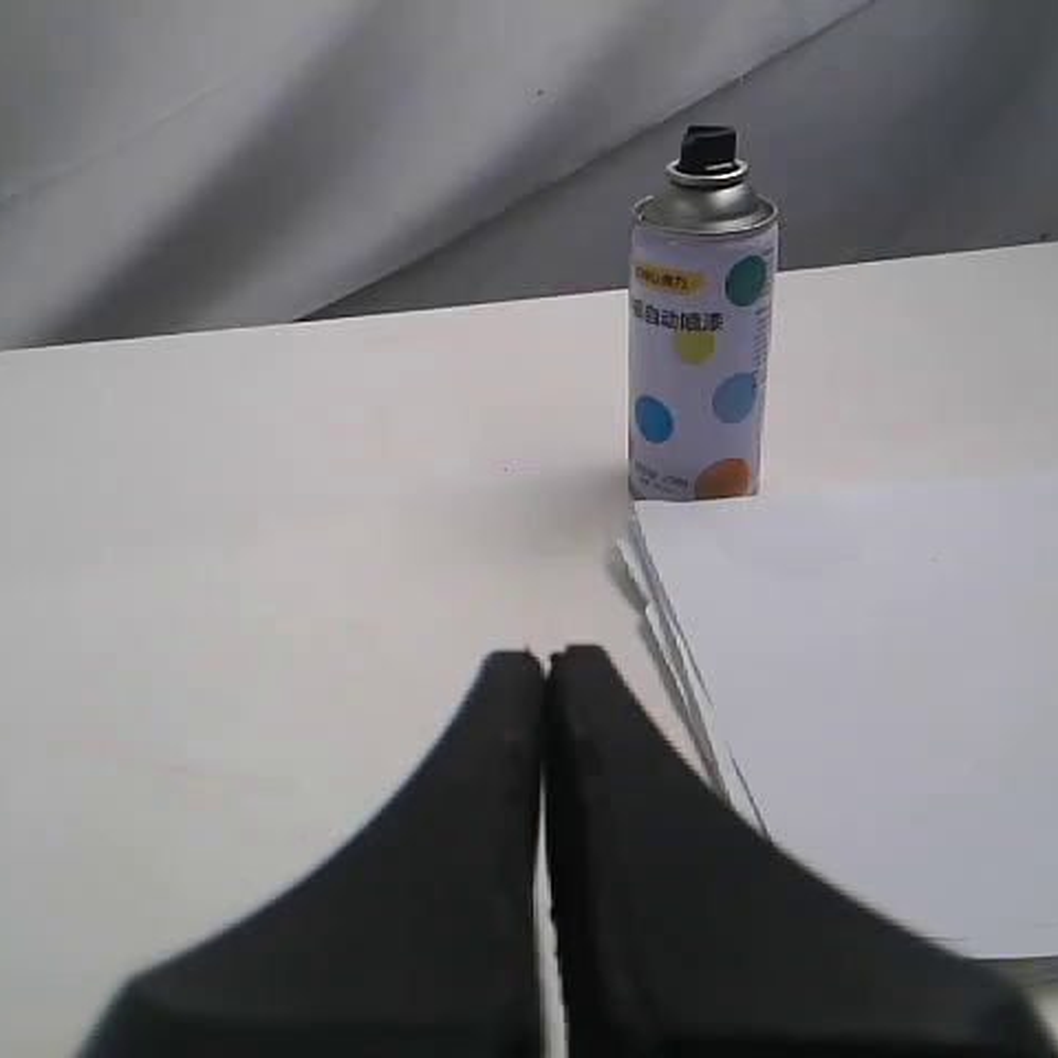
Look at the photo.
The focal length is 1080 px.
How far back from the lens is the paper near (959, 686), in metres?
Somewhere near 0.373m.

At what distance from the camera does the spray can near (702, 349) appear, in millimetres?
Roughly 435mm.

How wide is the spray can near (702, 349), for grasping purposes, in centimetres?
It measures about 5.7cm.

